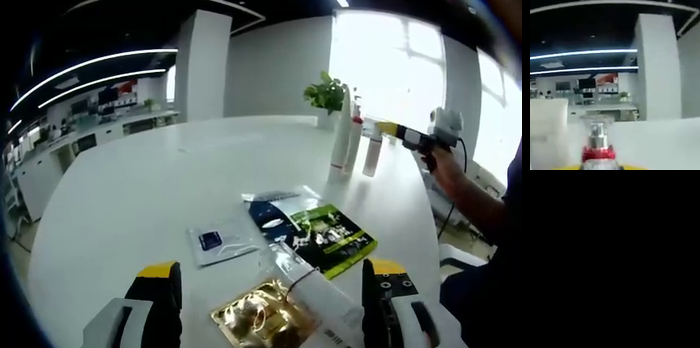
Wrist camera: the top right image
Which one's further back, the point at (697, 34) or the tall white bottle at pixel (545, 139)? The point at (697, 34)
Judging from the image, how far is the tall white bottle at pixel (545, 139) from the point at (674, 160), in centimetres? Approx. 38.4cm
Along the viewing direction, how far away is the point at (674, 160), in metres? Approx. 0.390m
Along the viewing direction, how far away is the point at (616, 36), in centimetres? Approx. 391.0cm
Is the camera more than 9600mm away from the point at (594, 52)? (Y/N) N
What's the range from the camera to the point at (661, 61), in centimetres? Approx. 298.9cm
